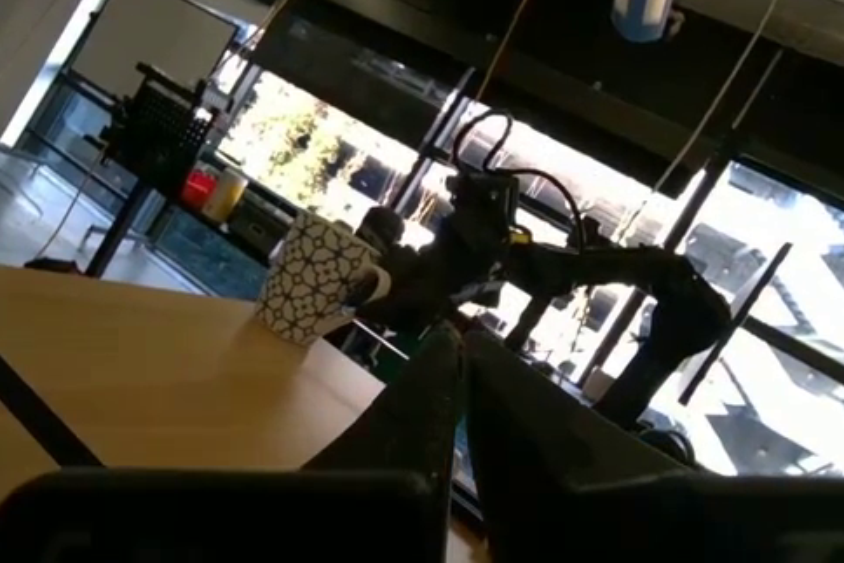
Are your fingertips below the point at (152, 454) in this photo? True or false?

false

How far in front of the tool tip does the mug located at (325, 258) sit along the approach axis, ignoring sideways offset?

35.8 centimeters

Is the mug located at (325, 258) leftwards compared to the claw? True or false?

true

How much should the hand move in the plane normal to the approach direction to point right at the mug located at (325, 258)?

left: 7.8 centimeters, then down: 11.3 centimeters

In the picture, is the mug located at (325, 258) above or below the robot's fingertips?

above

